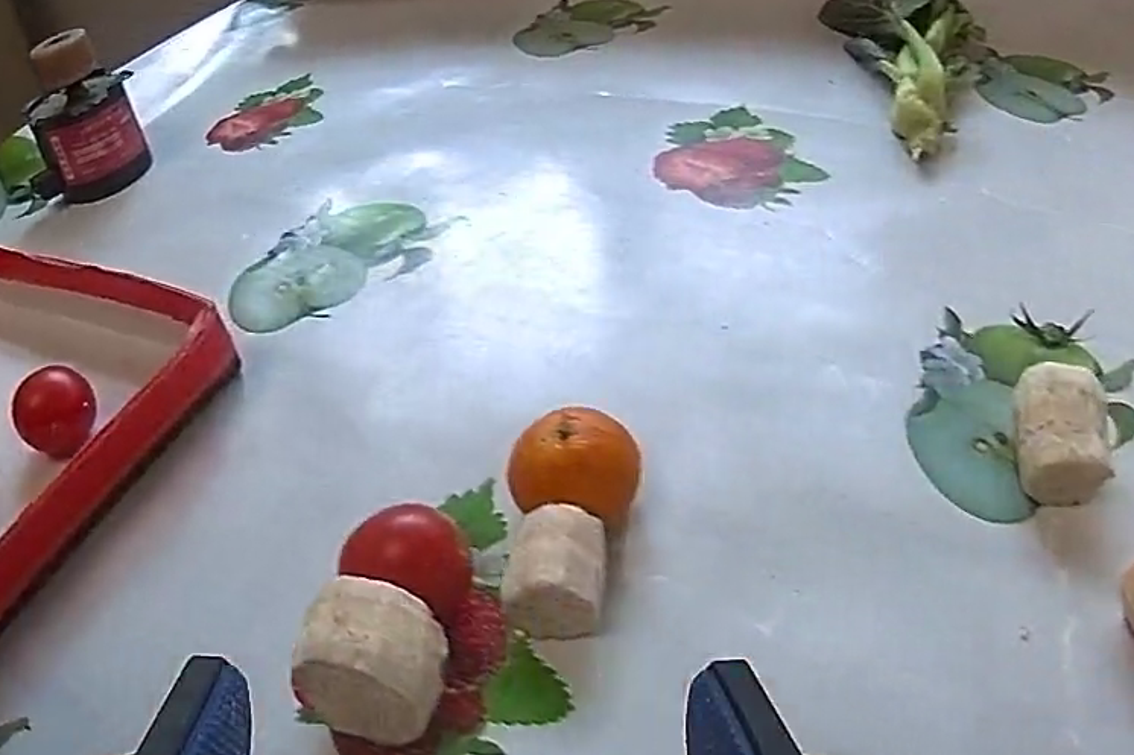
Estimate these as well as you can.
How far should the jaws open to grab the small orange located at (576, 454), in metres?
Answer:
0.035 metres
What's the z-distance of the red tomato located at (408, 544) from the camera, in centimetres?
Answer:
23.4 centimetres
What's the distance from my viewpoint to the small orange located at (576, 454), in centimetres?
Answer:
24.3 centimetres
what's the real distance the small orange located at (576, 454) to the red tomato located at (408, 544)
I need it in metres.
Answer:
0.050 metres
